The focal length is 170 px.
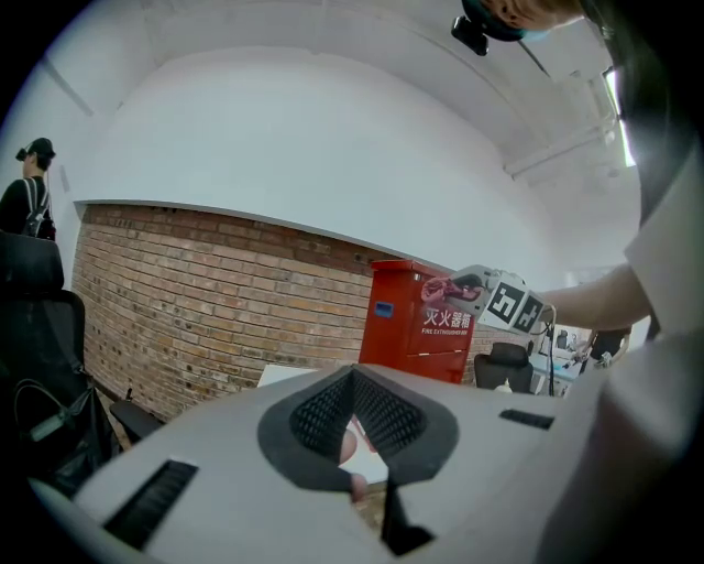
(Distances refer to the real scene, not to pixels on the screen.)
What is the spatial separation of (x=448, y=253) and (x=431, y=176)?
1.677ft

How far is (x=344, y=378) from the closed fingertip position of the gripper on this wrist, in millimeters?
19

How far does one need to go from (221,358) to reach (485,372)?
1.711 meters

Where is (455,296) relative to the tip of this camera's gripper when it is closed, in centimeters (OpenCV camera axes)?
(21.9, -2.3, 21.4)

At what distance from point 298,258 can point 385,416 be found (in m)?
0.808

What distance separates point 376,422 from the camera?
78mm

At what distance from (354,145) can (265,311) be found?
0.989 m

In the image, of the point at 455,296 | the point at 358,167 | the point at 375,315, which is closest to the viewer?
the point at 455,296

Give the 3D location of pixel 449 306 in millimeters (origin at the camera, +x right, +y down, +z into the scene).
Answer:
(273, 66, 421)

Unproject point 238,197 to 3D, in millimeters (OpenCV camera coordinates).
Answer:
(-496, -376, 603)

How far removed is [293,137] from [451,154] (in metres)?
1.149

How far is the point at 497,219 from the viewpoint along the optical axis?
44.06 inches

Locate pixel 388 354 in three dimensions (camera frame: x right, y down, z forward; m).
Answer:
(0.095, 0.178, 0.391)

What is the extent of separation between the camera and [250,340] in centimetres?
73.2

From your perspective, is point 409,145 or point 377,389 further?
point 409,145

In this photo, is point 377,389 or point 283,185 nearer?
point 377,389

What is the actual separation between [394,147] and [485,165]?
3.646ft

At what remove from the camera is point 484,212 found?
3.467 ft

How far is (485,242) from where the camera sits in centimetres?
104.1

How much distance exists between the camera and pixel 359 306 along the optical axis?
2.906 ft

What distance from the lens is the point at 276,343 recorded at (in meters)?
0.768

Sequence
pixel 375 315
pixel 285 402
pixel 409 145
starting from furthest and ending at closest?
1. pixel 409 145
2. pixel 375 315
3. pixel 285 402

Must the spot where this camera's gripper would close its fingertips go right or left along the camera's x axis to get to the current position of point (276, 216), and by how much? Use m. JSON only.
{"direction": "left", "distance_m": 0.327}

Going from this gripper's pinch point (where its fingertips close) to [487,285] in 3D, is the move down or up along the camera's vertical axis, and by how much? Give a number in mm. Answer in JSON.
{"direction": "up", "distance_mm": 49}

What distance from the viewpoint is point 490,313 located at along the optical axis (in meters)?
0.220

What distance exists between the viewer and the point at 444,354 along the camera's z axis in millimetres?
424

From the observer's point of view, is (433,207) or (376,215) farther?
(433,207)
